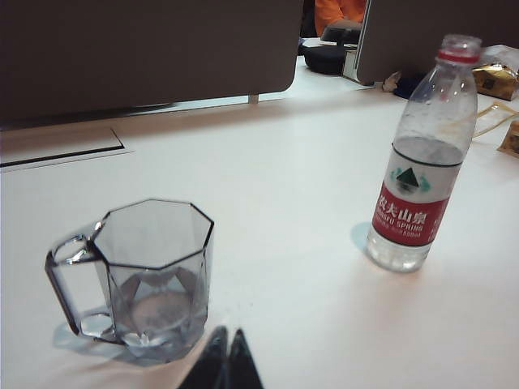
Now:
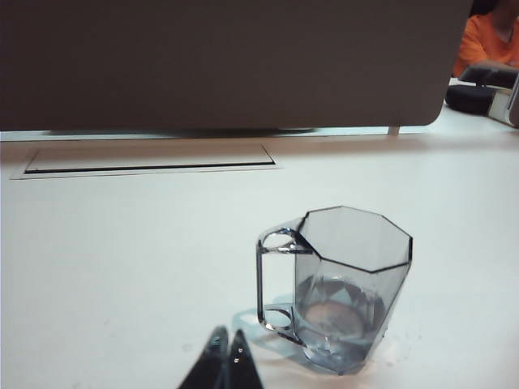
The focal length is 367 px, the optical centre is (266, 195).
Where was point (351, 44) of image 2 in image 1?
[191, 12]
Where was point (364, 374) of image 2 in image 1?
[192, 355]
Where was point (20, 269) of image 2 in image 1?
out of view
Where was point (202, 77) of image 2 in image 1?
[23, 58]
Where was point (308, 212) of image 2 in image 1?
[109, 212]
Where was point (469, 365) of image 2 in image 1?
[291, 323]
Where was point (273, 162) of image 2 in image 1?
[122, 146]
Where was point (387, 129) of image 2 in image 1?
[247, 97]
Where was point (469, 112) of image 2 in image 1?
[326, 73]
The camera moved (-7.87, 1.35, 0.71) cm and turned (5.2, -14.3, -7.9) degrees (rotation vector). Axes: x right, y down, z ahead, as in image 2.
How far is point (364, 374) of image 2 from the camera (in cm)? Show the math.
Match in image 1: (192, 355)
Lens distortion: small
Corrected for the turn = (192, 355) rotated by (-5.2, 14.3, 7.9) degrees = (259, 386)
Disparity in x = 259 - 364 = -105 px
Pixels from centre = 259 - 266 = -7 px
Depth = (focal length * move right - pixels from centre * move ahead) / disparity = (367 * (-7.87) - (-7) * 0.71) / (-105) = (-2888.29 - (-4.97)) / (-105) = -2883.32 / (-105) = 27.5 cm
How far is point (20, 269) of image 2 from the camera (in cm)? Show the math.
Match in image 1: out of view, so can't triangulate
Depth ≈ 35.5 cm
